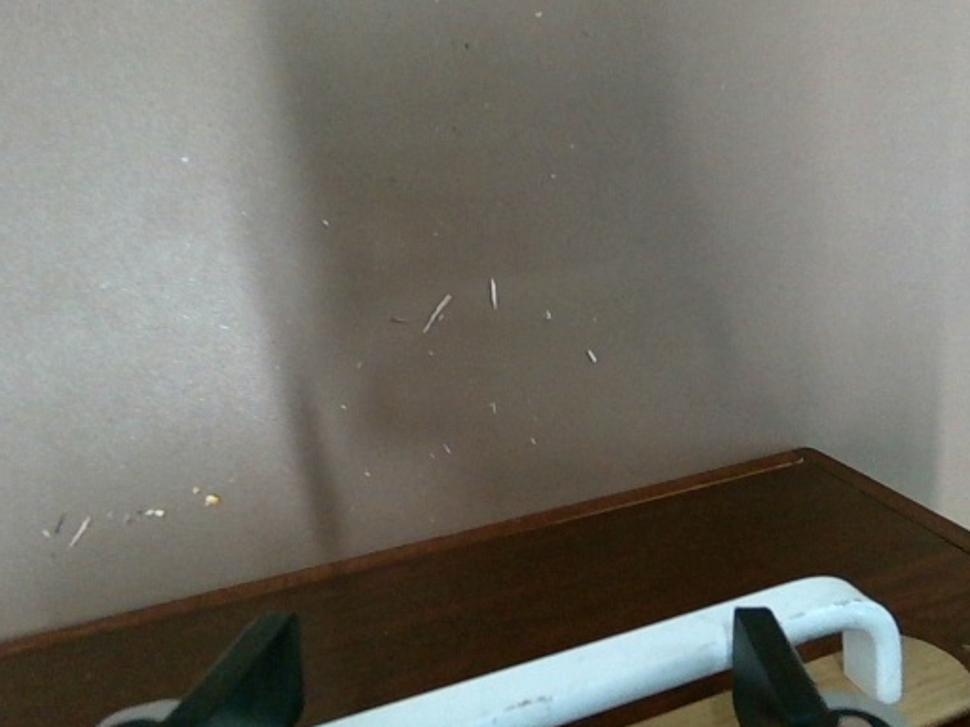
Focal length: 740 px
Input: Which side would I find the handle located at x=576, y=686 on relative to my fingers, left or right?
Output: The handle located at x=576, y=686? right.
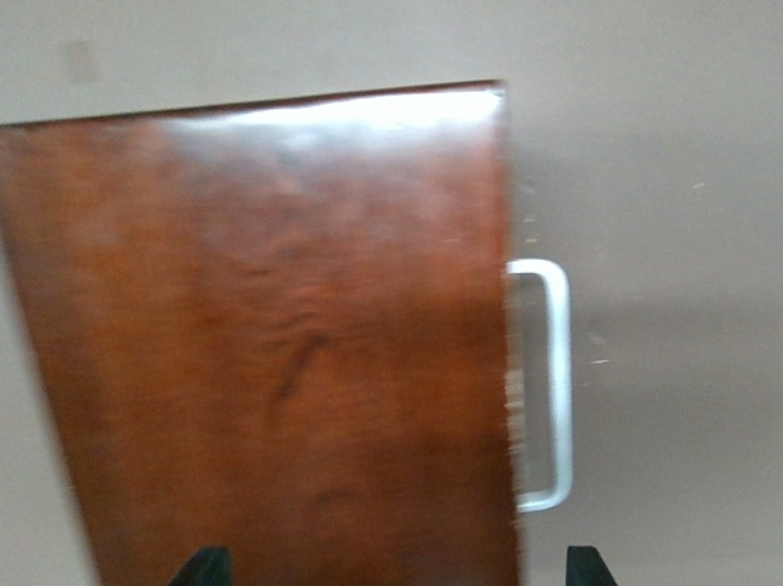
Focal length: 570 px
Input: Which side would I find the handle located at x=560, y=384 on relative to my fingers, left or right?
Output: The handle located at x=560, y=384? right.
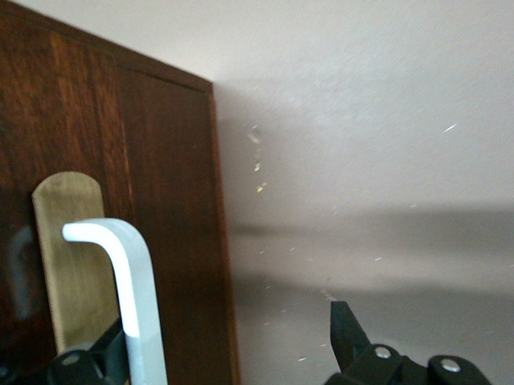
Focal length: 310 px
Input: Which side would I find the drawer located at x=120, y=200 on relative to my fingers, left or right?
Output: The drawer located at x=120, y=200? left.
